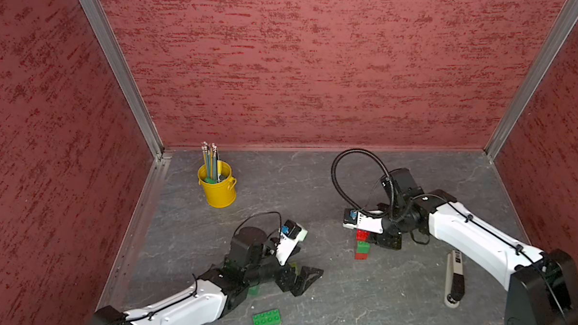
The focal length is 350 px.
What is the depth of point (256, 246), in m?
0.681
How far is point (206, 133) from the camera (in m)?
1.214
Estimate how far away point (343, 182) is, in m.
1.149
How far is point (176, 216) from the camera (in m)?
1.056
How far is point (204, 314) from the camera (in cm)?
57.9
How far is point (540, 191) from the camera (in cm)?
101.7
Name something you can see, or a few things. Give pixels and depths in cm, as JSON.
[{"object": "yellow pencil cup", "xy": [221, 188], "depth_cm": 100.9}, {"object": "pencils in cup", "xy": [211, 161], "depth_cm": 100.7}]
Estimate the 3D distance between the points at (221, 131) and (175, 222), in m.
0.350
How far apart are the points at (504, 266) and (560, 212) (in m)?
0.587
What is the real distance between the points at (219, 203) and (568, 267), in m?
0.872
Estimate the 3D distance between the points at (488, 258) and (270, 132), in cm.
84.0
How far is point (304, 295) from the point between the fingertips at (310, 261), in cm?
12.2
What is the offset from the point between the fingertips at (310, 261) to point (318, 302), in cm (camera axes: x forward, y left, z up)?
5.3, -2.0, -11.6
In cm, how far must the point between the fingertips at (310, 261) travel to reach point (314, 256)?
13.6
